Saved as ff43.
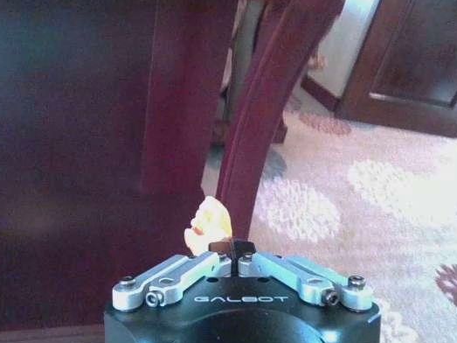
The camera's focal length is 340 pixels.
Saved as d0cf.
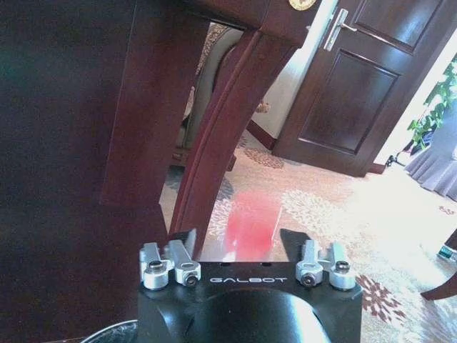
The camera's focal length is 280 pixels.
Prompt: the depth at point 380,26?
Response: 1.64 m

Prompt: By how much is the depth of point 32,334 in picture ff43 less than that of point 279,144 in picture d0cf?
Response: 1.34 m

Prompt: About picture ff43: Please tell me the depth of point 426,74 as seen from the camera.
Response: 1.85 m

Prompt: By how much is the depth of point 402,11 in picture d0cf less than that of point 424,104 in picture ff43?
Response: 0.30 m

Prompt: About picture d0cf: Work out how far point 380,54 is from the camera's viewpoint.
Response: 1.69 m

